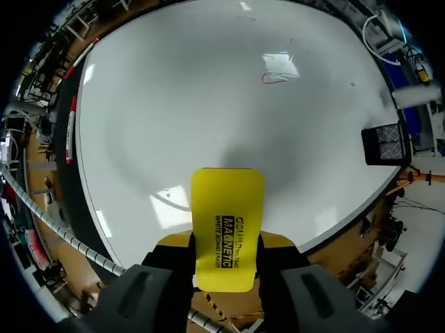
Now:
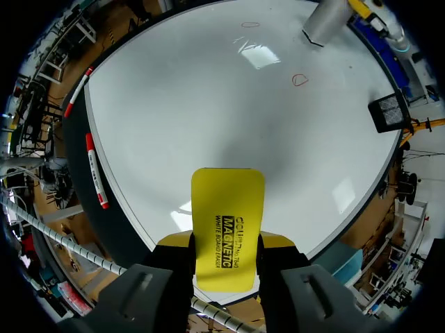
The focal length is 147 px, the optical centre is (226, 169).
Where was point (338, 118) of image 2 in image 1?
[312, 130]
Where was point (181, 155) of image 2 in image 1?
[126, 130]
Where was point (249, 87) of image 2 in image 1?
[207, 76]
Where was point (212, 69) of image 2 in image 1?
[181, 56]
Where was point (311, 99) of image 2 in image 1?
[279, 101]
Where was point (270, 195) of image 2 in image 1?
hidden
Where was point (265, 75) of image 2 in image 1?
[231, 67]
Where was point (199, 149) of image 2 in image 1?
[140, 128]
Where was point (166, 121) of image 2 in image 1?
[126, 98]
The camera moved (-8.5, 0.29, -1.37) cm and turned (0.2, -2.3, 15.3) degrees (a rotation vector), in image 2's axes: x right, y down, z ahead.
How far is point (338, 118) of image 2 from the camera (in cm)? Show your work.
Same point in image 1: (312, 130)
Lens distortion: too large to triangulate
Depth by eye ~ 19.0 cm
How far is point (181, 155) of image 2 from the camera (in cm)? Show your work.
Same point in image 1: (126, 130)
Lens distortion: too large to triangulate
Depth by eye ~ 18.6 cm
